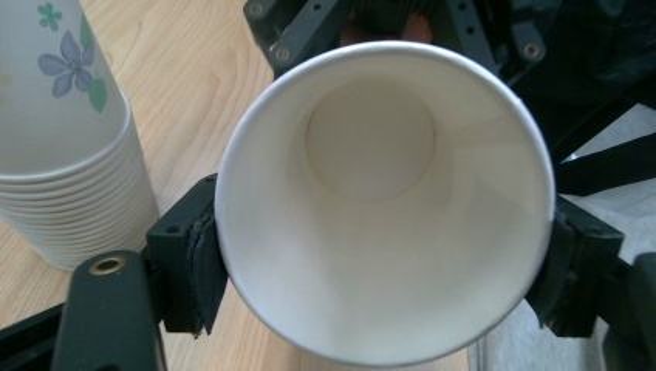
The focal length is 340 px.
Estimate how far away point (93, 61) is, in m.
0.13
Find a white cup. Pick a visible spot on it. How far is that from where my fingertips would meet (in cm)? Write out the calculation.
Where the fingertips would meet: at (356, 207), depth ≈ 11.4 cm
White cup: at (386, 183), depth ≈ 12.4 cm
Forward = object depth - fingertip depth = 12.4 - 11.4 = 1.0 cm
Right of the fingertips ≈ 1.2 cm
Down from the fingertips ≈ -0.8 cm
Distance = √(forward² + right² + down²) = √(1.0² + 1.2² + (-0.8)²) = 1.8 cm
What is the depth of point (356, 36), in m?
0.17
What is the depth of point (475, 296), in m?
0.08
